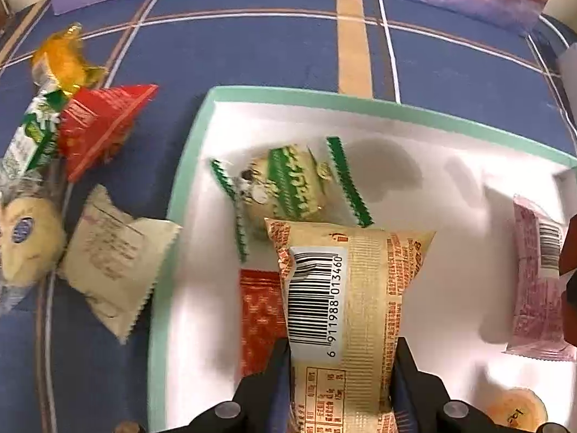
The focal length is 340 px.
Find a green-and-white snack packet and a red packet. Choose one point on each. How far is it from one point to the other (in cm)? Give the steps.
Green-and-white snack packet: at (294, 182), depth ≈ 17.4 cm
Red packet: at (97, 118), depth ≈ 14.4 cm
Difference across the image ≈ 12.3 cm
Depth difference = 17.4 − 14.4 = 3.0 cm
Total distance = √(difference across the image² + depth difference²) = √(12.3² + 3.0²) = 12.7 cm
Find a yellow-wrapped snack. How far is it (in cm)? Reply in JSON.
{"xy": [345, 278], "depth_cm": 10.5}
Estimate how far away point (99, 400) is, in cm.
14.8
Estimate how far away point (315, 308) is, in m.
0.104
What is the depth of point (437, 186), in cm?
21.3
